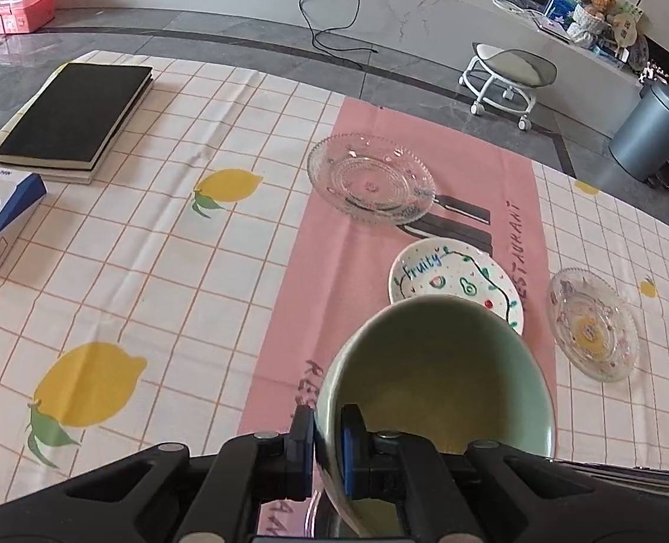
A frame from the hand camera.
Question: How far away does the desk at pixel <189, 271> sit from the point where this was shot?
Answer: 39.0 centimeters

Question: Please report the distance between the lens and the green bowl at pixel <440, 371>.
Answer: 17.4 centimeters

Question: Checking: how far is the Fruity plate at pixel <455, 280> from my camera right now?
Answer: 43.7 centimeters

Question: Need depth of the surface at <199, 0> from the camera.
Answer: 145.9 centimeters

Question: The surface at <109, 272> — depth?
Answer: 37.2 centimeters

